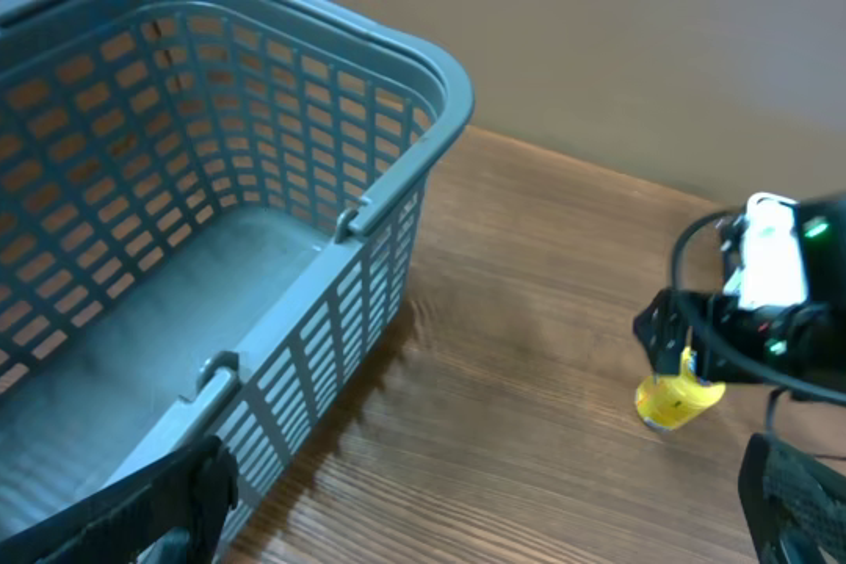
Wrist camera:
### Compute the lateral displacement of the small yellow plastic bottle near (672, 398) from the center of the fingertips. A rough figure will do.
17cm to the right.

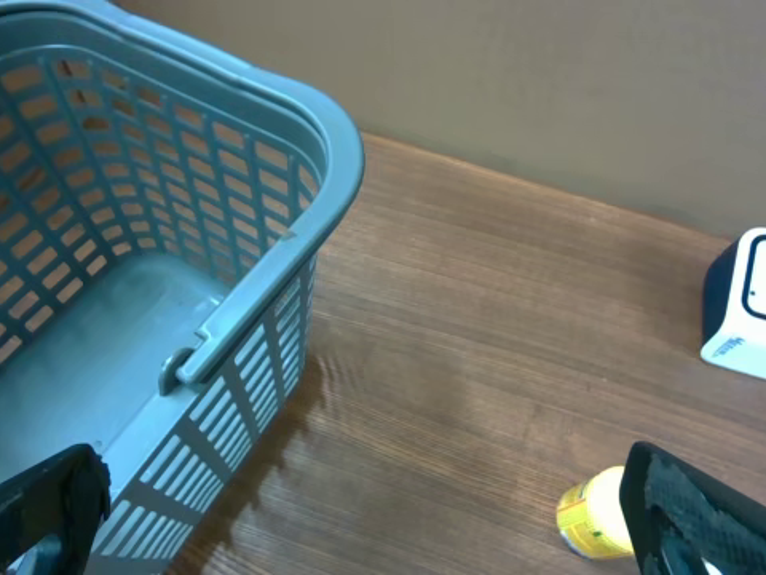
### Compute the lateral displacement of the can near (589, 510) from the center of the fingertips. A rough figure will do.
17cm to the right.

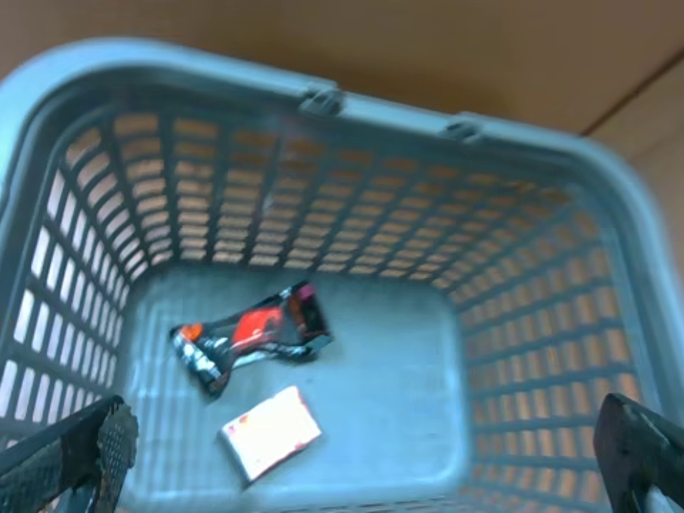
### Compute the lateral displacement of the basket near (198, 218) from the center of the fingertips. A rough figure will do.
14cm to the left.

